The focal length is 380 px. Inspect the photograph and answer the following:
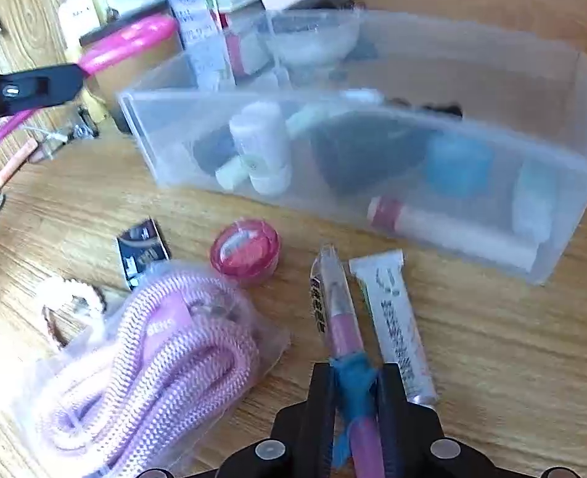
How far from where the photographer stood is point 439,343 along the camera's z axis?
0.143 meters

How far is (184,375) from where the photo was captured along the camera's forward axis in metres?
0.133

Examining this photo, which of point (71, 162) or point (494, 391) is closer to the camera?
point (494, 391)

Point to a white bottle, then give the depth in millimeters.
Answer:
[262, 145], 184 millimeters

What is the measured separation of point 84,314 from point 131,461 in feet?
0.352

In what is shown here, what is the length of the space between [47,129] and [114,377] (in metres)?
0.443

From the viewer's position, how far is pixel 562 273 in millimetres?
152

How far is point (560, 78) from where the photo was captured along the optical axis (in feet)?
0.645

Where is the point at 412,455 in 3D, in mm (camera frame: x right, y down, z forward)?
(24, 45, 68)

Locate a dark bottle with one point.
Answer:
(365, 151)

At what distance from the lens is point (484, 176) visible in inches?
5.06

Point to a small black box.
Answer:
(143, 246)

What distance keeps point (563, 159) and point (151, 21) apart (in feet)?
0.654

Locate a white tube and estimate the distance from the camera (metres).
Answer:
(396,324), 0.140 metres

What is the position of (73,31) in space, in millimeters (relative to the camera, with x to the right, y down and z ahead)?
(-244, -227, 317)

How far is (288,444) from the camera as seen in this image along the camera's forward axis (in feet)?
0.245

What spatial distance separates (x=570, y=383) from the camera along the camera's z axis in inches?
4.53

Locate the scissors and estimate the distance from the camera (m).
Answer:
[127,42], 0.159 m

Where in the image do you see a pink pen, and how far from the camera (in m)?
(365, 429), 0.098 m

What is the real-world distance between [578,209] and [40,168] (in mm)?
484

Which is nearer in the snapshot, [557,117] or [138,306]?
[138,306]

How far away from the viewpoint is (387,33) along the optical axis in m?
0.252
